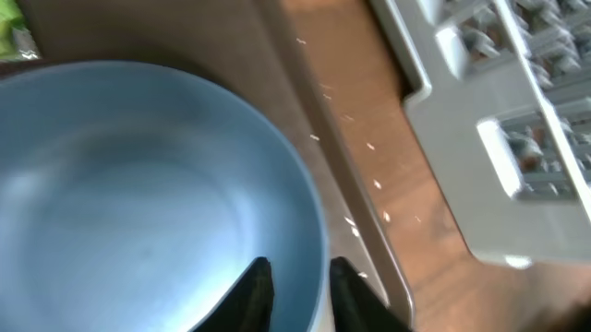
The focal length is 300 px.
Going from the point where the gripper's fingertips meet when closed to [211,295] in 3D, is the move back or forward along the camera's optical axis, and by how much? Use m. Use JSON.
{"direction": "forward", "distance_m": 0.093}

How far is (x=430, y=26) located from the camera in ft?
0.664

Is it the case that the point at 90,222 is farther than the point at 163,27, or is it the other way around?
the point at 163,27

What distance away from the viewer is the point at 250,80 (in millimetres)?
218

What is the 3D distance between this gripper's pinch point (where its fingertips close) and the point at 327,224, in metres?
0.134

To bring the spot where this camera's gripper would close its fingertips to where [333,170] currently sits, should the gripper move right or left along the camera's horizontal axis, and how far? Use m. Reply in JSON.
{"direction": "right", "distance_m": 0.029}

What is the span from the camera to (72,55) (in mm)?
183

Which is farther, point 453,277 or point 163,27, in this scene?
point 453,277

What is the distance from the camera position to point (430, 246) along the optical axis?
0.256 metres

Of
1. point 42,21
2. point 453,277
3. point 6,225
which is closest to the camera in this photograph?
point 6,225

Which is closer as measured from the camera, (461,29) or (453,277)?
(461,29)

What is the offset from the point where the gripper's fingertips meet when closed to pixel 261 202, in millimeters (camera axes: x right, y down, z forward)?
(-23, -10, 102)

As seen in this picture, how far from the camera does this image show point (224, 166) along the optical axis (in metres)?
0.196

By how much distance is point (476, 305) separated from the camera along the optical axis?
0.876ft

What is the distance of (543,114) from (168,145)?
8.82 inches

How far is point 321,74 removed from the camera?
24.0 centimetres

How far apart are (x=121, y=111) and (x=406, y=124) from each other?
0.704 feet

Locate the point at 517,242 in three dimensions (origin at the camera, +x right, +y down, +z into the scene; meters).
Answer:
(0.166, 0.057, 0.224)

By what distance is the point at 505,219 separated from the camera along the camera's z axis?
224 millimetres

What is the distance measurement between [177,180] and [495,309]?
0.298 meters

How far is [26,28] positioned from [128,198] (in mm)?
118

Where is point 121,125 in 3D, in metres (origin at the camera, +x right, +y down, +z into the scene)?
(-0.105, -0.024, 0.178)

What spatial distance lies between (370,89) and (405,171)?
0.248ft

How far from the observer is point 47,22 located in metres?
0.180

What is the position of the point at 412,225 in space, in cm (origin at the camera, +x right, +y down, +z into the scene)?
(9.6, 5.0, 25.2)

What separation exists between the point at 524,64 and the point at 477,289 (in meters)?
0.200

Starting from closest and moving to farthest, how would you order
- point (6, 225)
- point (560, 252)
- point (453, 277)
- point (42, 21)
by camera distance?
1. point (6, 225)
2. point (42, 21)
3. point (560, 252)
4. point (453, 277)
